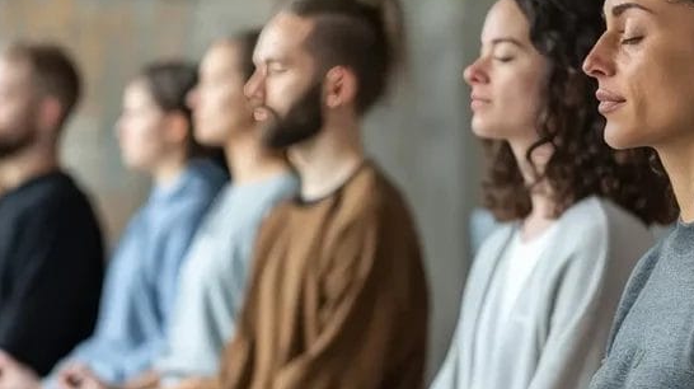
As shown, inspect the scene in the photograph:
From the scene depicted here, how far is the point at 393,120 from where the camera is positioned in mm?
6175

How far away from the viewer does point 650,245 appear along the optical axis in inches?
87.5

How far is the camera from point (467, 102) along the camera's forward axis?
20.2ft

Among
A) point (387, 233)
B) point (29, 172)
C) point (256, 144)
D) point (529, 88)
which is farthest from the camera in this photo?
point (29, 172)

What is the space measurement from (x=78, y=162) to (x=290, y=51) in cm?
400

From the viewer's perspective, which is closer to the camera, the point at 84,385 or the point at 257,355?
the point at 257,355

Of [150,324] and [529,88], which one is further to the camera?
[150,324]

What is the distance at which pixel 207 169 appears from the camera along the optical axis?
155 inches

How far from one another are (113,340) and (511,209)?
1.71 metres

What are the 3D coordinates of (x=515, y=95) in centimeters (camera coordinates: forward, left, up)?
(224, -20, 12)

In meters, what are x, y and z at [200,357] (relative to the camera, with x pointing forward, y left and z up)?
(3.24, 0.26, -0.29)

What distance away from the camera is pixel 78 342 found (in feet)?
13.8

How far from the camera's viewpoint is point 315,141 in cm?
270

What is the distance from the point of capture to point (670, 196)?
2017 mm

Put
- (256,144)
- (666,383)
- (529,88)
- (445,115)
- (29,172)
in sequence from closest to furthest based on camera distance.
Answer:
(666,383), (529,88), (256,144), (29,172), (445,115)

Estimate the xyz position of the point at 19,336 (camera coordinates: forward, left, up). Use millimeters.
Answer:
(4104, 723, -313)

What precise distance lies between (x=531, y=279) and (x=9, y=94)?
2.38m

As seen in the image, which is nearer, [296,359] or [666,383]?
[666,383]

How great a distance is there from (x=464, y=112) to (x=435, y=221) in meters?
0.38

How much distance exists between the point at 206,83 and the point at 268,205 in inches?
13.8

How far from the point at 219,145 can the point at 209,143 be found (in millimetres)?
170

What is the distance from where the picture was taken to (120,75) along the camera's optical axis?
625 cm

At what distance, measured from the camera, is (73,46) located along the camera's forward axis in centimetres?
624
